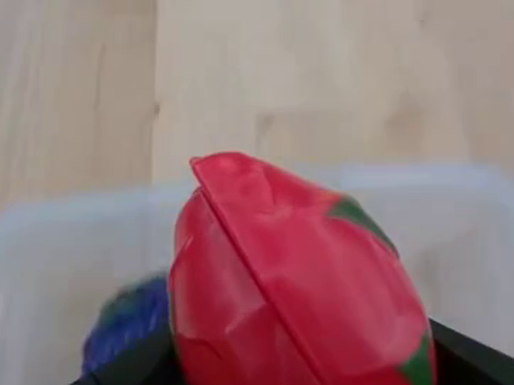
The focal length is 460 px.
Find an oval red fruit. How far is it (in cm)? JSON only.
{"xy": [300, 331], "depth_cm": 6.7}
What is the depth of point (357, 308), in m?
0.07
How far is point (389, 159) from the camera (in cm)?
20.3
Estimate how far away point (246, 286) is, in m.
0.07
